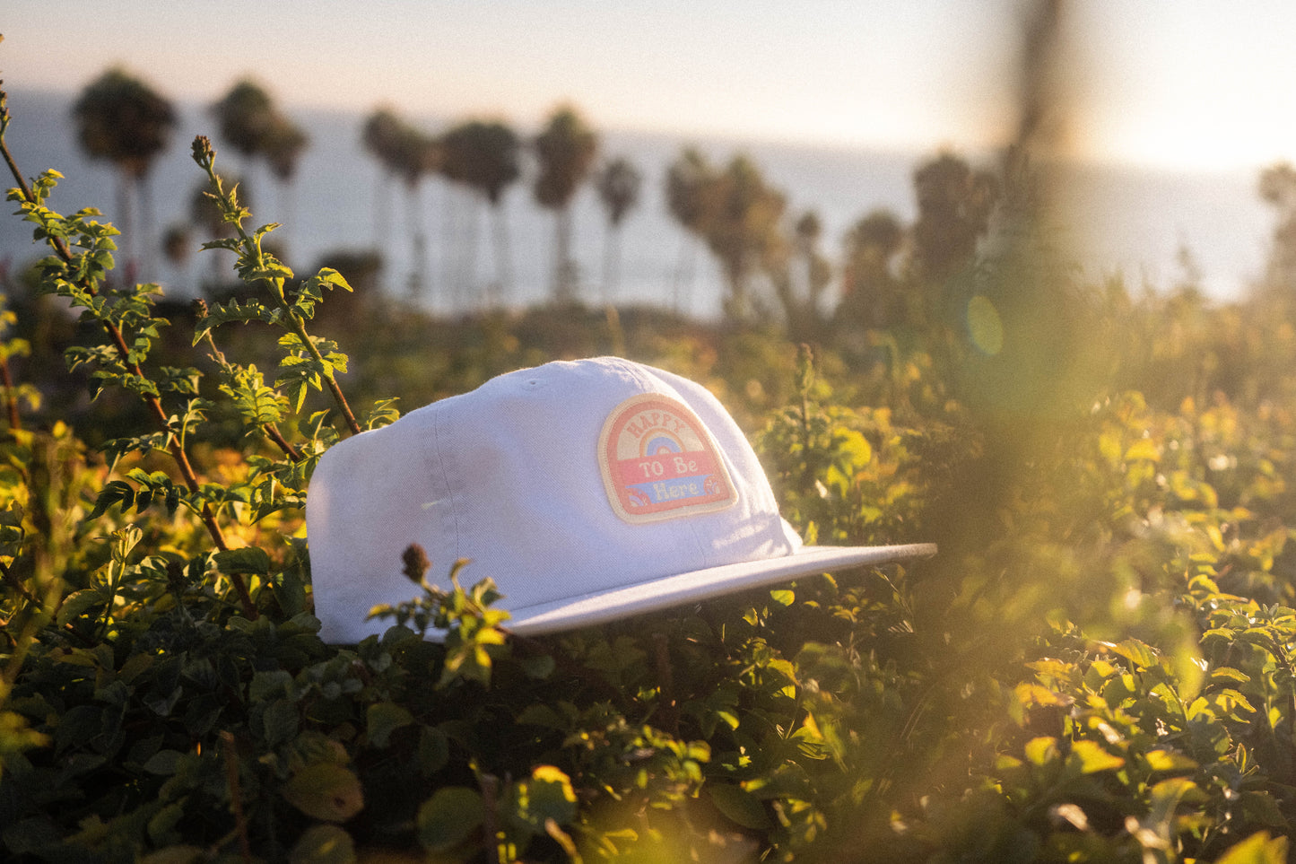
Which object is bigger overall: the hat brim at column 699, row 587 or the white baseball cap at column 555, row 502?
the white baseball cap

